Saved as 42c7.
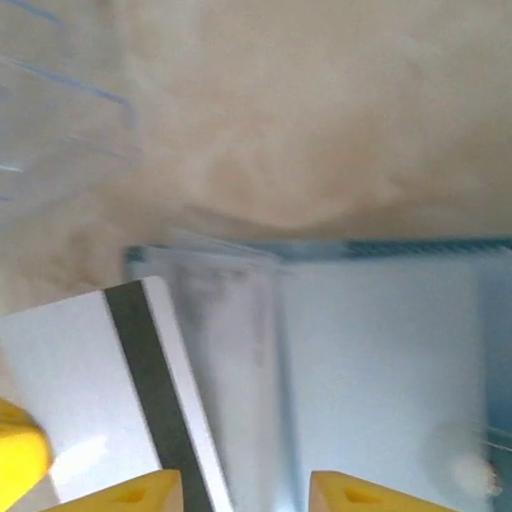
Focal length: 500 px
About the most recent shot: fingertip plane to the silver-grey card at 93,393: 6.2 cm
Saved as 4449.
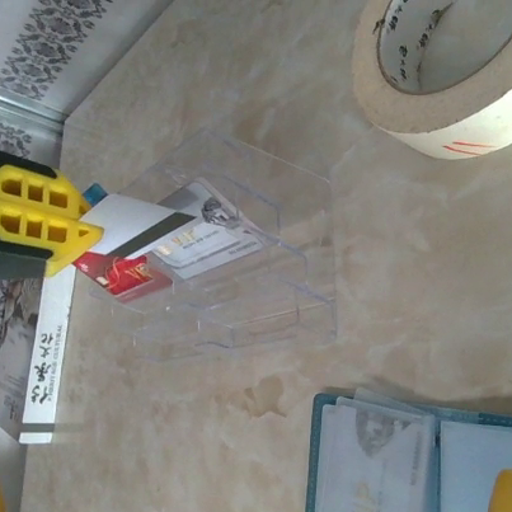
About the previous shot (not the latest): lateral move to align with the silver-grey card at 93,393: 4.8 cm to the left
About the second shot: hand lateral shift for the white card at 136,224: 5.9 cm to the left
